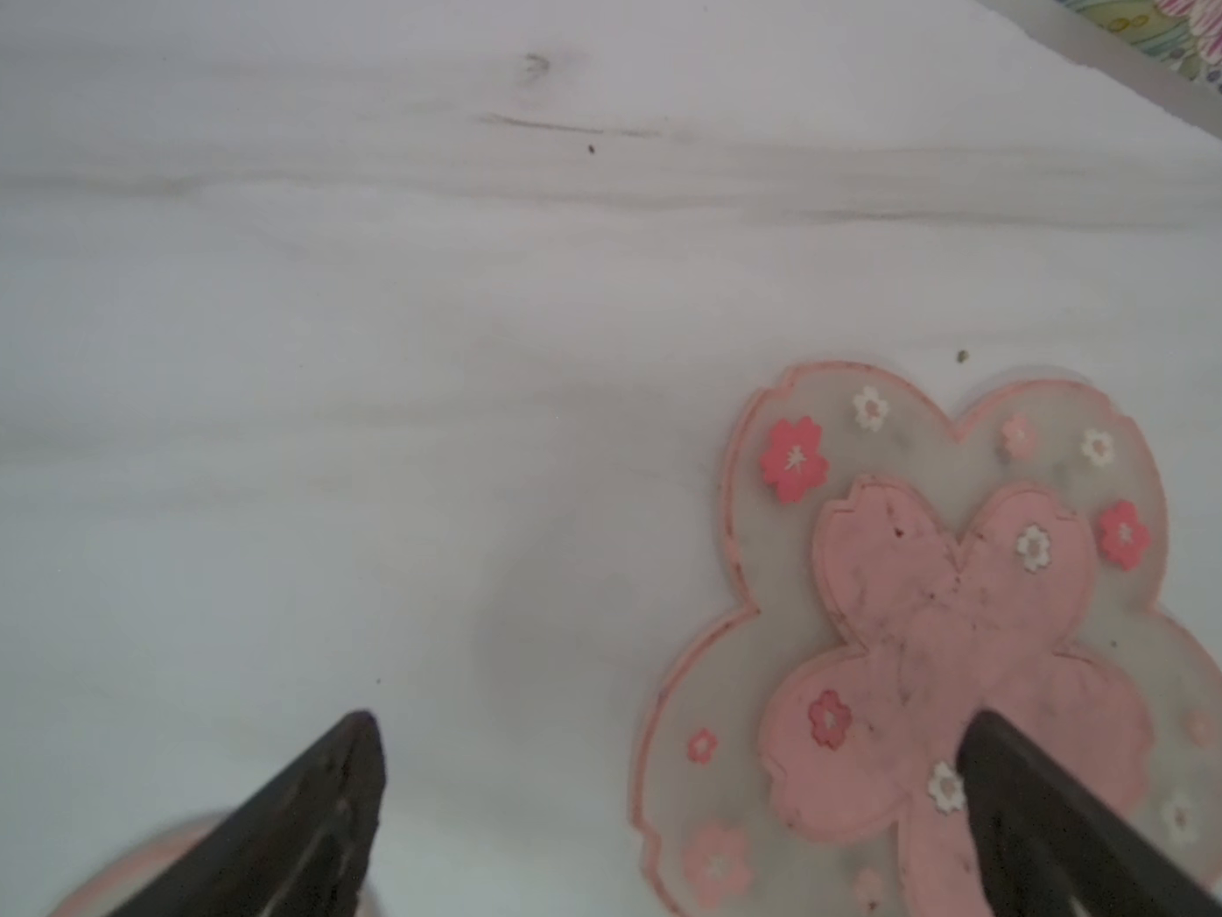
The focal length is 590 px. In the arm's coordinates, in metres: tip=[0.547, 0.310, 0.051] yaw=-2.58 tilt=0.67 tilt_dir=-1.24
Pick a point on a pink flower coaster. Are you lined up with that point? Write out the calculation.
Pink flower coaster: at (938, 642)
Where the gripper would land, going straight down: (633, 694)
Offset right in the picture ≈ 0.072 m
Offset up in the picture ≈ 0.007 m
Picture right, in the arm's axes = (cos(yaw), sin(yaw)) = (cos(-2.58), sin(-2.58)) = (-0.846, -0.533)
Picture up, in the arm's axes = (-sin(yaw), cos(yaw)) = (0.533, -0.846)
Move = offset right · picture right + offset up · picture up = 0.072 · (-0.846, -0.533) + 0.007 · (0.533, -0.846) = (-0.057, -0.044) m
Goal = tip + move = (0.547, 0.310) + (-0.057, -0.044) = (0.490, 0.266) m
Distance to move = √((-0.057)² + (-0.044)²) = 0.072 m
Lined up (within 0.02 m)? 0.072 ≥ 0.02, so no
